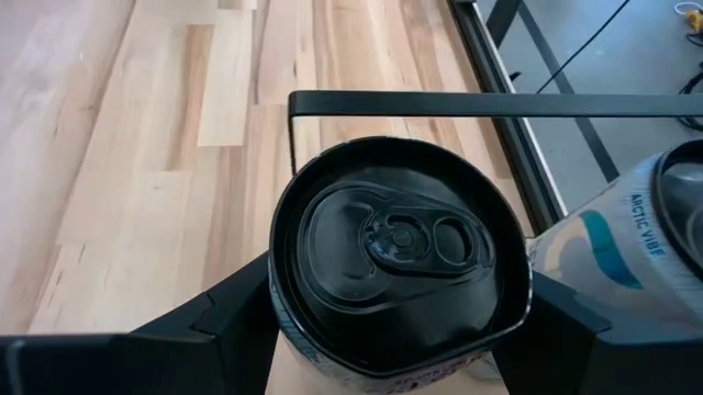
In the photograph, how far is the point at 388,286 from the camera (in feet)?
0.24

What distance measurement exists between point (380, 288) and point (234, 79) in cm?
35.0

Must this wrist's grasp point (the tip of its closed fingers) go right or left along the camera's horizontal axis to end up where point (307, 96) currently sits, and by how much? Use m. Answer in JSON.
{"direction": "left", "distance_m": 0.025}

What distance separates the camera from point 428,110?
12.8 centimetres

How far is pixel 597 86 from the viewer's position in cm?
171.7

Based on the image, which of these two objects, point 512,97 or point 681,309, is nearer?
point 681,309

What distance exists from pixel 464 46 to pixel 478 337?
0.43m

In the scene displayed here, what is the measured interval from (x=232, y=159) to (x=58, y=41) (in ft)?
0.81

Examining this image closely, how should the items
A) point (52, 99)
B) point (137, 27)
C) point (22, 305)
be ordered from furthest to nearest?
point (137, 27) → point (52, 99) → point (22, 305)

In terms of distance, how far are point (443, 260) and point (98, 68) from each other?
422 millimetres

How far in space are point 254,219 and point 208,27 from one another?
0.26 meters

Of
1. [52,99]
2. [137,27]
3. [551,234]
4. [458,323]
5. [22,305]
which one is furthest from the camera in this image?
[137,27]

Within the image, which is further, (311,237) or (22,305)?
(22,305)

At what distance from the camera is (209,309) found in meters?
0.07

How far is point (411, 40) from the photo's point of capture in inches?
16.82

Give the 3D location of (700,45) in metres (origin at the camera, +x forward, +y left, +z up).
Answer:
(1.958, -1.943, 0.850)

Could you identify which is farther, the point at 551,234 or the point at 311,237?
the point at 551,234

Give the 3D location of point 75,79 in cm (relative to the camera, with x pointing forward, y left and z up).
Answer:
(34.9, 27.2, 11.9)

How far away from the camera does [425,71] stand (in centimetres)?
40.0

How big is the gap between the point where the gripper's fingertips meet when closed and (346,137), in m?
0.25

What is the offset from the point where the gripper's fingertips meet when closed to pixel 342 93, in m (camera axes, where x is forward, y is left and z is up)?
(0.016, 0.013, 0.056)

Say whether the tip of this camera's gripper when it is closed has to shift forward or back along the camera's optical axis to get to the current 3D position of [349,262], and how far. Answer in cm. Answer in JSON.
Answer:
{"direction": "back", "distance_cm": 3.3}

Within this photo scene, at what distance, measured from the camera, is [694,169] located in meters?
0.10

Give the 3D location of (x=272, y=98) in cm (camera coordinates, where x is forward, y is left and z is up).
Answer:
(36.0, 7.7, 10.2)

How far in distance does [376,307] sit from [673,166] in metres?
0.09

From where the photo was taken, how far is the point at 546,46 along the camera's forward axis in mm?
1845

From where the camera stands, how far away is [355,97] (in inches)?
4.92
